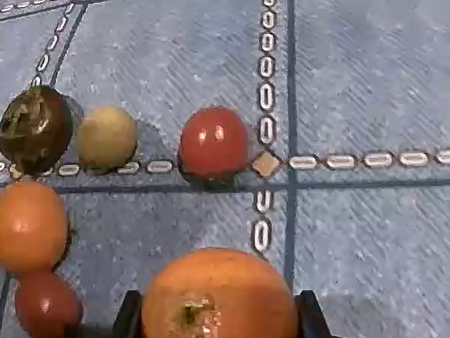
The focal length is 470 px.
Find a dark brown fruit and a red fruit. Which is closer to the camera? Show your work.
Dark brown fruit: at (38, 125), depth ≈ 21.2 cm
Red fruit: at (211, 141), depth ≈ 18.3 cm
Depths: 18.3 < 21.2
Closer: red fruit
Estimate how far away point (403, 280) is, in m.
0.16
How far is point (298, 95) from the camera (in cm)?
20.6
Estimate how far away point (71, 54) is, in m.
0.25
